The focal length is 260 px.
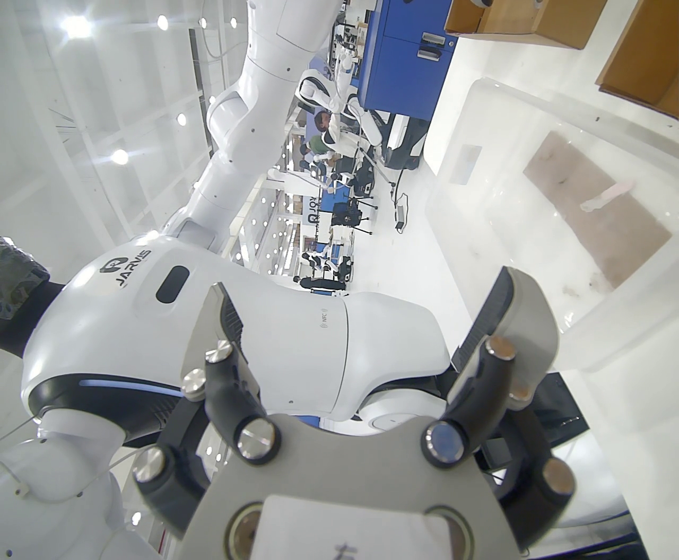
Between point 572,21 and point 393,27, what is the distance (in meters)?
1.16

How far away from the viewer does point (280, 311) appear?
0.42m

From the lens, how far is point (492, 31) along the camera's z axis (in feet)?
1.39

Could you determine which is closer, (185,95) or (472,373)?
(472,373)

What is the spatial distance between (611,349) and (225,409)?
1.030ft

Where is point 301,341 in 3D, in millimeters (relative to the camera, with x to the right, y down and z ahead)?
(-73, 116, 399)

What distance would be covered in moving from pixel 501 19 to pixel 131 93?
4.43 m

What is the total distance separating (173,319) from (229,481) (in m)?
0.33

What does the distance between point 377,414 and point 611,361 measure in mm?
313

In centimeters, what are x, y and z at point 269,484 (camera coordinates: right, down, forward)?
(-1.7, 4.5, 5.0)

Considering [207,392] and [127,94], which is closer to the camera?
[207,392]

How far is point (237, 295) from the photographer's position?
39.5 cm

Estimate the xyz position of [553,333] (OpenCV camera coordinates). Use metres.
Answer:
(0.062, 0.020, 0.075)

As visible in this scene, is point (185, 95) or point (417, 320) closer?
point (417, 320)

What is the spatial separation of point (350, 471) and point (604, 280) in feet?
1.00

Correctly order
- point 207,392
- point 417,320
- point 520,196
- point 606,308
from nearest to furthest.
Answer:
point 207,392 < point 606,308 < point 520,196 < point 417,320

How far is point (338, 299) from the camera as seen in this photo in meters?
0.49

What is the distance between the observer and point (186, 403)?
7.6cm

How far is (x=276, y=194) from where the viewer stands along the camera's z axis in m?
5.31

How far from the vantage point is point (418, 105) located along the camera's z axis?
126.5cm

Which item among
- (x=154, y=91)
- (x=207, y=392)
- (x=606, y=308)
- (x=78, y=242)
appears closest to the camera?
(x=207, y=392)

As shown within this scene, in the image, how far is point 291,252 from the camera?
514.1 centimetres

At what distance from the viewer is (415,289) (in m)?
2.11
